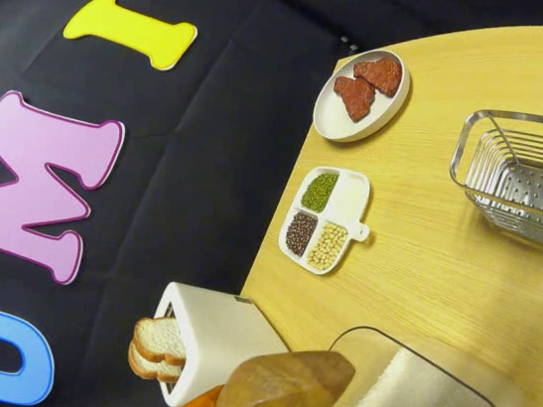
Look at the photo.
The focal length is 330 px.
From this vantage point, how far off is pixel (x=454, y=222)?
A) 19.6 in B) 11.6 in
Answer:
B
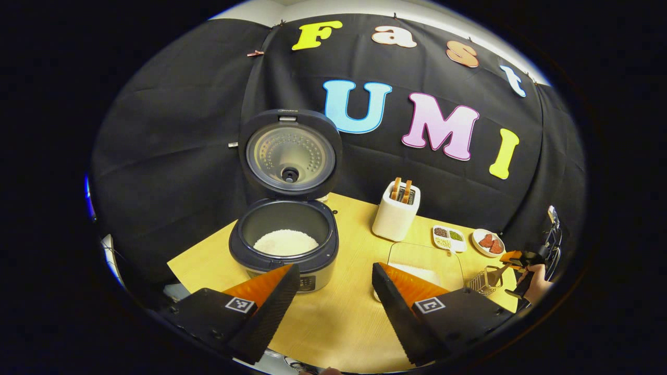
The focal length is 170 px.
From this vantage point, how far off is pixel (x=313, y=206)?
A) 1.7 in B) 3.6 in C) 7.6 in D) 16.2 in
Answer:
D
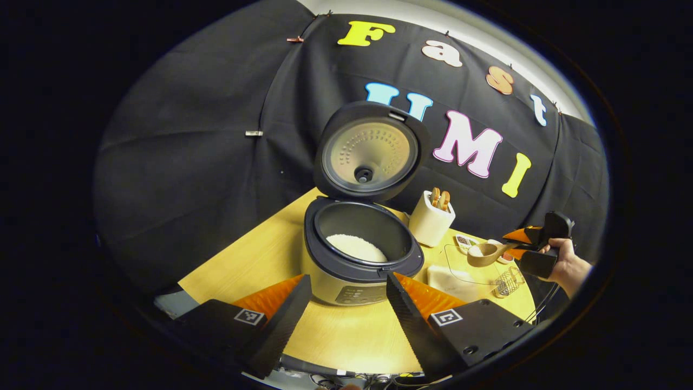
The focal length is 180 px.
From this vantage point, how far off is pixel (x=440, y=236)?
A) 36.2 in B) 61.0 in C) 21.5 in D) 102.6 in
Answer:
C
